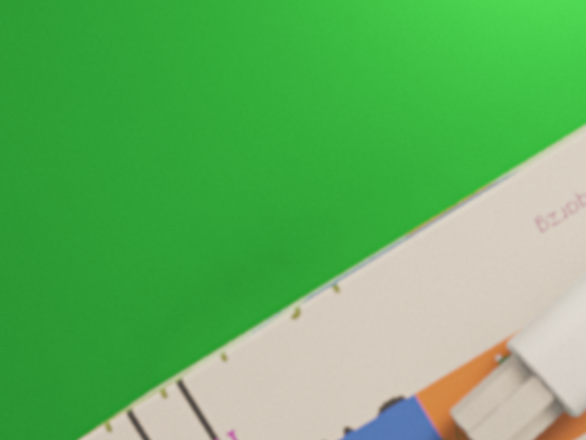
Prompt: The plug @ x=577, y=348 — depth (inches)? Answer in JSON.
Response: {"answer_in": 5.4}

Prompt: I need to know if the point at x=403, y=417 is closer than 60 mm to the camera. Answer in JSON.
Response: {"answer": false}

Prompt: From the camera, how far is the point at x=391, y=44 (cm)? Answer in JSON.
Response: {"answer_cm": 21.0}

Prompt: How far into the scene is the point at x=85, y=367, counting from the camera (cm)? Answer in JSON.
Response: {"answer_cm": 21.4}

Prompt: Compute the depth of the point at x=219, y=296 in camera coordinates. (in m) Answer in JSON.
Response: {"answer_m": 0.212}

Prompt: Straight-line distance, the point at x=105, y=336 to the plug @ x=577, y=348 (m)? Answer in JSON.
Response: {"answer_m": 0.120}

